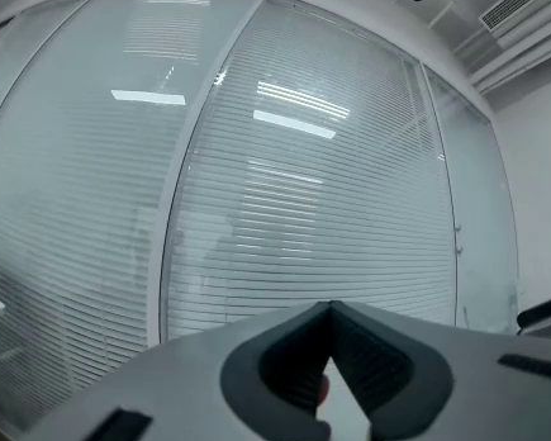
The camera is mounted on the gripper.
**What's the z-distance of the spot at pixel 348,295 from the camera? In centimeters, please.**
About 50.9cm.

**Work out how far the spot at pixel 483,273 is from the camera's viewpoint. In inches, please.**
About 23.6in.

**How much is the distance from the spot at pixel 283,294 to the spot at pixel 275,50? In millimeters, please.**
About 852mm.

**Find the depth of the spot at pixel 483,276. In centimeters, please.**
About 59.6cm.

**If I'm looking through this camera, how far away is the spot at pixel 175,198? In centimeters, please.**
About 47.8cm.

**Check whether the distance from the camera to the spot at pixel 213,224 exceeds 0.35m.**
Yes.

